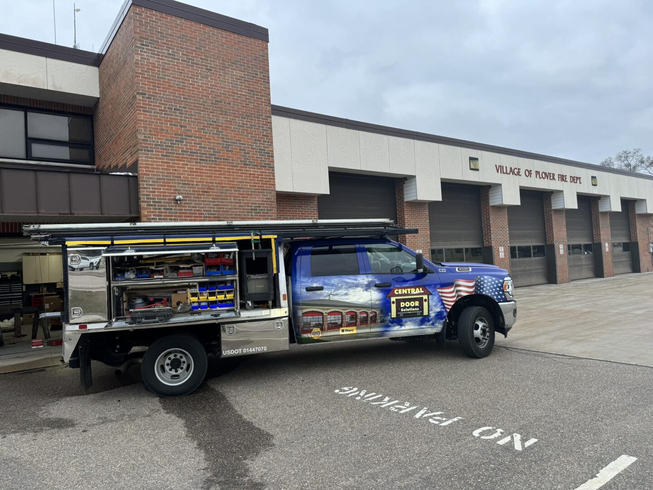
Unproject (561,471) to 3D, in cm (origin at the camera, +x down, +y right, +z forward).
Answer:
(176, 183, 362)

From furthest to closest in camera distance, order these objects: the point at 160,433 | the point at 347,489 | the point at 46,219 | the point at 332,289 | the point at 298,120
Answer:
the point at 298,120 → the point at 46,219 → the point at 332,289 → the point at 160,433 → the point at 347,489

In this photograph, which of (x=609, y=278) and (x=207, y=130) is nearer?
(x=207, y=130)

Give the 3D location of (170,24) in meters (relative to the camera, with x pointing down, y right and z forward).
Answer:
(-4.94, -3.50, 10.45)

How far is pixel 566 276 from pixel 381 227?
61.4 ft

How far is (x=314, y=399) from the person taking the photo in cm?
577

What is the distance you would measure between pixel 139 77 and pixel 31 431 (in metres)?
7.44

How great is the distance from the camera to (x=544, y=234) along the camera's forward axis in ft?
74.2

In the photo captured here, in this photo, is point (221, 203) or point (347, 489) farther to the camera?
point (221, 203)

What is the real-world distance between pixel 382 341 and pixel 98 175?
21.8ft

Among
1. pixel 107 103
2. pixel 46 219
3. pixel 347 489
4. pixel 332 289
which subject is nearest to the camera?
pixel 347 489

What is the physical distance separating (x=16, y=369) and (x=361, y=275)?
6400mm

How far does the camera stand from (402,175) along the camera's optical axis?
16.2 metres

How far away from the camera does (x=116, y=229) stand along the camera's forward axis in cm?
627

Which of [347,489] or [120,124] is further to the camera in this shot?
[120,124]

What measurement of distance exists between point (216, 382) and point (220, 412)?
1.43m

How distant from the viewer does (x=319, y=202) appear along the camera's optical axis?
1493 centimetres

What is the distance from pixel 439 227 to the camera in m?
18.2

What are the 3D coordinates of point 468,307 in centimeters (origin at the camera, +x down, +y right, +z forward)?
(102, 233, 765)

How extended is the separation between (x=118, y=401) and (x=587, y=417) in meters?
5.53

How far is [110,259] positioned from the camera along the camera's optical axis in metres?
6.03

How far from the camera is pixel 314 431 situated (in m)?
4.69

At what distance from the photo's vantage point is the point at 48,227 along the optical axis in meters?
5.81
